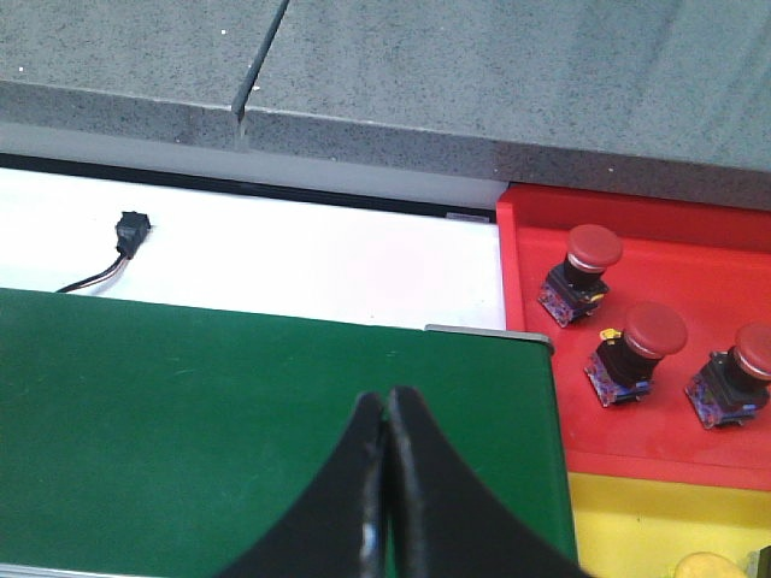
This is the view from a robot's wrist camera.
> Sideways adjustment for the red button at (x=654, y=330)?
Right by 164 mm.
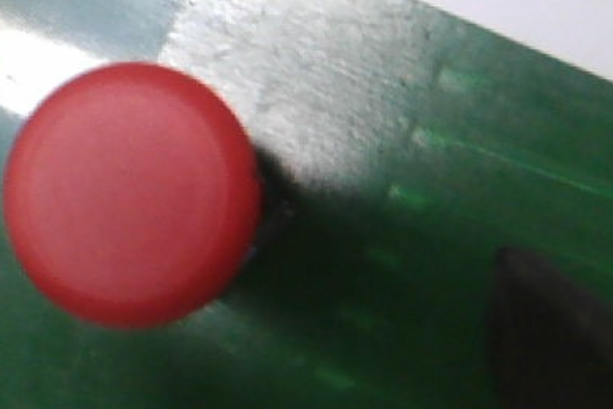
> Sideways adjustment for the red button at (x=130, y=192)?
Left by 15 mm.
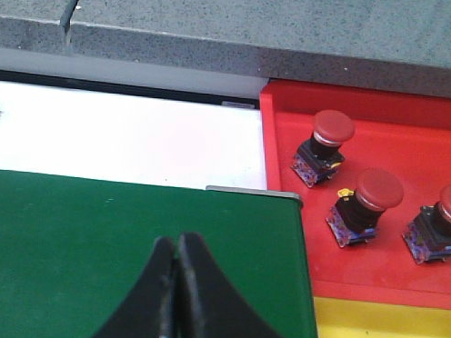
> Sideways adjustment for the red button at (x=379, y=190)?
Right by 164 mm.
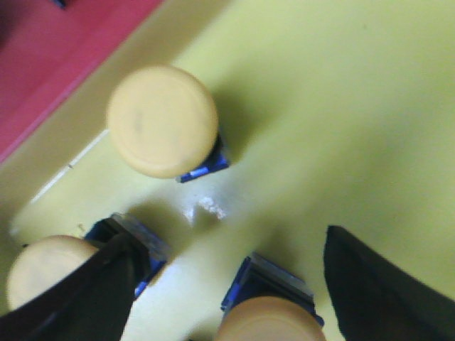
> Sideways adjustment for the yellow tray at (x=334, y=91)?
Right by 58 mm.
